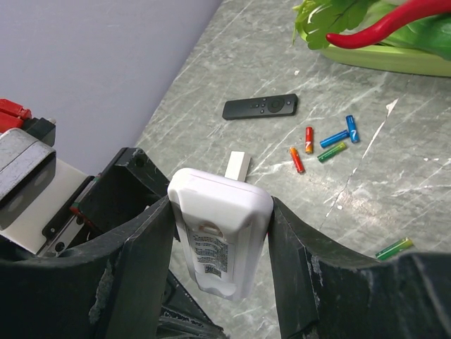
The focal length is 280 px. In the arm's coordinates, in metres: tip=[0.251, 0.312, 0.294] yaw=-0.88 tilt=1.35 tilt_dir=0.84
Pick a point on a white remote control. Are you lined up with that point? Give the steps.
White remote control: at (222, 247)
Spot straight below the gripper: (221, 202)
Error right in the image ≈ 0.000 m
Error up in the image ≈ -0.023 m
Image right, in the arm's axes = (cos(yaw), sin(yaw)) = (cos(-0.88), sin(-0.88)) = (0.637, -0.771)
Image up, in the arm's axes = (-sin(yaw), cos(yaw)) = (0.771, 0.637)
Move = error right × image right + error up × image up = 0.000 × (0.637, -0.771) + (-0.023) × (0.771, 0.637) = (-0.018, -0.015) m
Target = tip + move = (0.251, 0.312) + (-0.018, -0.015) = (0.233, 0.297) m
Distance to move = √((-0.018)² + (-0.015)²) = 0.023 m
Lined up (within 0.02 m)? 0.023 ≥ 0.02, so no
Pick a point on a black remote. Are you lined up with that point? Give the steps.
Black remote: at (259, 106)
Spot straight below the gripper: (221, 202)
Error right in the image ≈ -0.107 m (as if seen from straight overhead; perspective puts the point's pixel right of the landing spot)
Error up in the image ≈ 0.268 m
Image right, in the arm's axes = (cos(yaw), sin(yaw)) = (cos(-0.88), sin(-0.88)) = (0.637, -0.771)
Image up, in the arm's axes = (-sin(yaw), cos(yaw)) = (0.771, 0.637)
Move = error right × image right + error up × image up = -0.107 × (0.637, -0.771) + 0.268 × (0.771, 0.637) = (0.138, 0.253) m
Target = tip + move = (0.251, 0.312) + (0.138, 0.253) = (0.389, 0.565) m
Distance to move = √(0.138² + 0.253²) = 0.288 m
Lined up (within 0.02 m)? 0.288 ≥ 0.02, so no
